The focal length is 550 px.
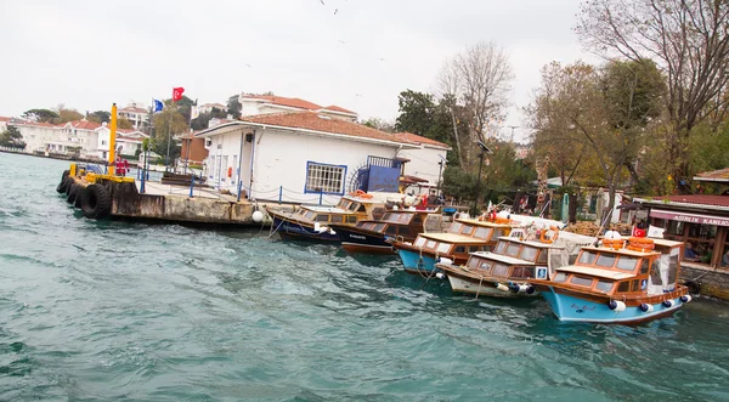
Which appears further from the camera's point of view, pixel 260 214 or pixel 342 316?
pixel 260 214

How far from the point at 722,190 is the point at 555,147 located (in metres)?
11.0

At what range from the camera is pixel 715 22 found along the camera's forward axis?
2256 centimetres

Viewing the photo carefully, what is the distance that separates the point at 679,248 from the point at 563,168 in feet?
66.6

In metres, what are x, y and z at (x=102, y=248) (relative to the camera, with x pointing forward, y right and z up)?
(17.86, -8.56, -1.55)

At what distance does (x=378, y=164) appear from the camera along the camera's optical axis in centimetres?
3084

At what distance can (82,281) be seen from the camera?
13586 millimetres

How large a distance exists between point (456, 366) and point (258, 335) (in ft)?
12.9

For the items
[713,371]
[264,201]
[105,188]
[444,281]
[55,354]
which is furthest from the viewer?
[264,201]

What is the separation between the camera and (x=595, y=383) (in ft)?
34.4

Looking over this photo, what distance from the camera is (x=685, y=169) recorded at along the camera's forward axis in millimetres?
25078

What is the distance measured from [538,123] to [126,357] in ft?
102

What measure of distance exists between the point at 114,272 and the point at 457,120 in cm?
3651

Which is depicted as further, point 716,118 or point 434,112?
point 434,112

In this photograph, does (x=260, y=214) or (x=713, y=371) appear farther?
(x=260, y=214)

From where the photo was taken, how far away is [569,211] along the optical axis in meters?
29.6

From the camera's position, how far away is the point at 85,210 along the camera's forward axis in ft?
78.0

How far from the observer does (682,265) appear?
19.4 m

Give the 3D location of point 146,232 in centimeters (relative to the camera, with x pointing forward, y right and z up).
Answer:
(2170, -867, -126)

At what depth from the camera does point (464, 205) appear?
3353cm

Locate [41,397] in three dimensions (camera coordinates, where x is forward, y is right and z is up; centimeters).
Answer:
(754, -445, -272)

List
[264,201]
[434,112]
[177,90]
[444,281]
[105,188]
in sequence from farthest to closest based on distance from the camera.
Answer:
1. [434,112]
2. [177,90]
3. [264,201]
4. [105,188]
5. [444,281]

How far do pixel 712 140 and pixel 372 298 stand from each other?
18261mm
